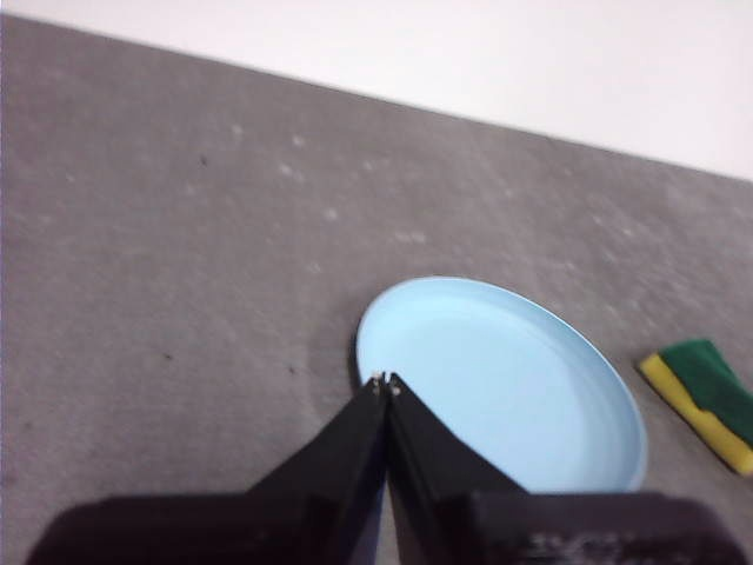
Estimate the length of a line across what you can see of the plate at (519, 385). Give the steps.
Real size ≈ 21.1 cm
Edge pixels: (378, 296), (643, 468)
Size in pixels = √((643 − 378)² + (468 − 296)²) = 316 px
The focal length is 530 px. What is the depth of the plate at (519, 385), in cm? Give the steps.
Distance = focal length × real size / size in pixels = 530 × 21.1 / 316 = 35.4 cm
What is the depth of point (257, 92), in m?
0.664
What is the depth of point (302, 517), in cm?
5.4
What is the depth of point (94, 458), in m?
0.262
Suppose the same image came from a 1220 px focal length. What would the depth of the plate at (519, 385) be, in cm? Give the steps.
Distance = focal length × real size / size in pixels = 1220 × 21.1 / 316 = 81.5 cm
